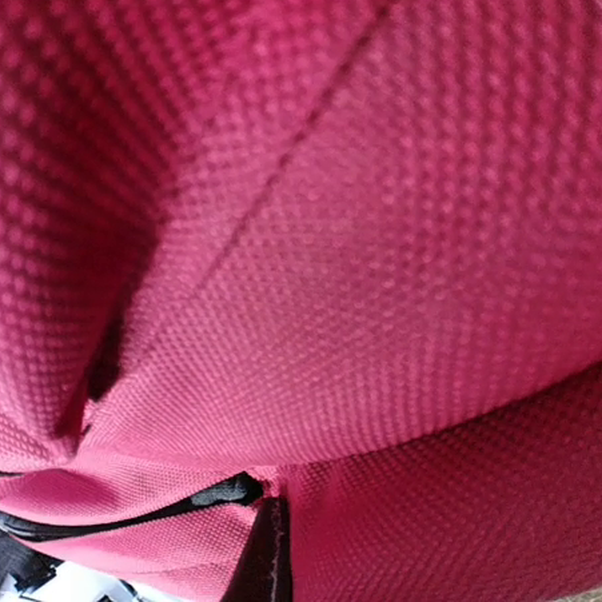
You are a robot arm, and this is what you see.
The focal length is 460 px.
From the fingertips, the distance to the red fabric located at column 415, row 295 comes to 7 centimeters.
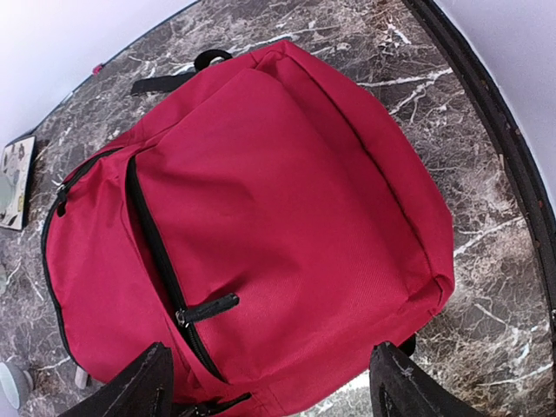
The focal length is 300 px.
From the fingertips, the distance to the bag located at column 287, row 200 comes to 13 centimeters.
